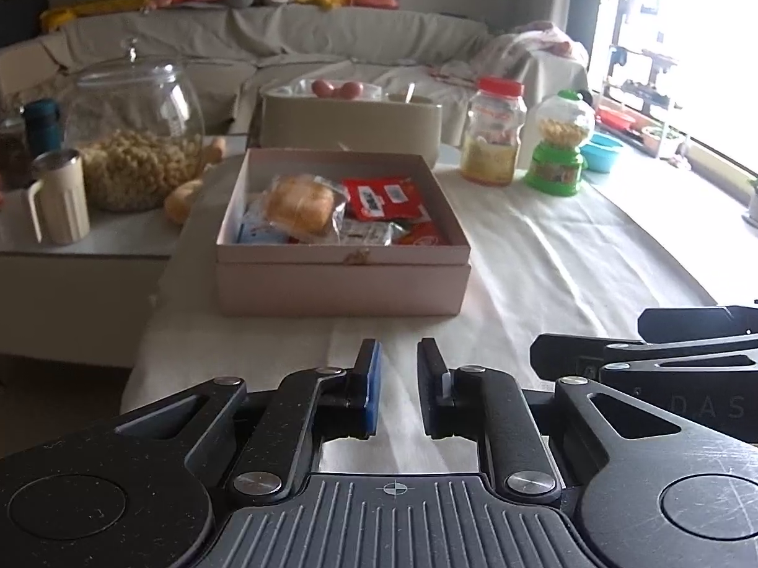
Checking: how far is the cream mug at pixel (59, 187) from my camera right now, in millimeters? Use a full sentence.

The cream mug at pixel (59, 187) sits 574 mm from the camera.

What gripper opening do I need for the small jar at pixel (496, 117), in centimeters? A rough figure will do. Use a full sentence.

Width-wise, the small jar at pixel (496, 117) comes in at 8 cm.

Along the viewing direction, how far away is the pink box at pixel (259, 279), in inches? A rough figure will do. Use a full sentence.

The camera sees the pink box at pixel (259, 279) at a depth of 13 in.

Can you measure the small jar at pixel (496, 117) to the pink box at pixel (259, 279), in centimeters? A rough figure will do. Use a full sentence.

The Euclidean distance from the small jar at pixel (496, 117) to the pink box at pixel (259, 279) measures 42 cm.

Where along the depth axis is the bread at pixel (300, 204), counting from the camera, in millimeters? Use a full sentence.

The z-distance from the camera to the bread at pixel (300, 204) is 387 mm.

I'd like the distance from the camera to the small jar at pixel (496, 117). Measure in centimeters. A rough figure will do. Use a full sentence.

Seen from the camera, the small jar at pixel (496, 117) lies at a depth of 62 cm.

